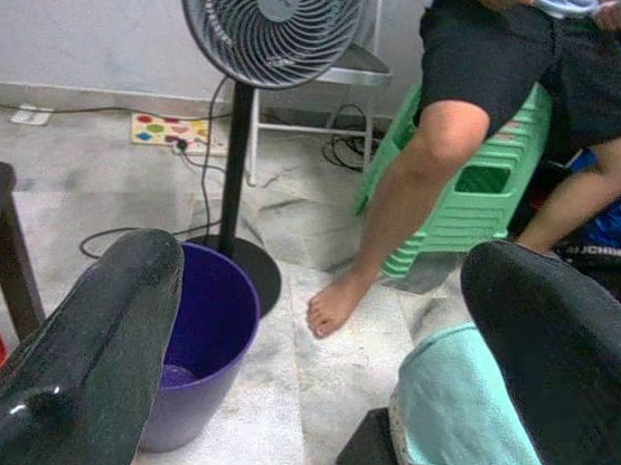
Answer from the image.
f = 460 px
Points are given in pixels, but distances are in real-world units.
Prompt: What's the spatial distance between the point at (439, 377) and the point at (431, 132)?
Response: Around 44.4 cm, point to point.

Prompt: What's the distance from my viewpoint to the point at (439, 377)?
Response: Its depth is about 53.6 cm.

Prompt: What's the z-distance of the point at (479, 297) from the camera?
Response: 9.9 cm, roughly.

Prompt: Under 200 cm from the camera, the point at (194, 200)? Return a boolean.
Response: true

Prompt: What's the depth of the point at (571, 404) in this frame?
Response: Around 7.0 cm.

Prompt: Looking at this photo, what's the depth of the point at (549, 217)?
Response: Roughly 116.1 cm from the viewpoint.

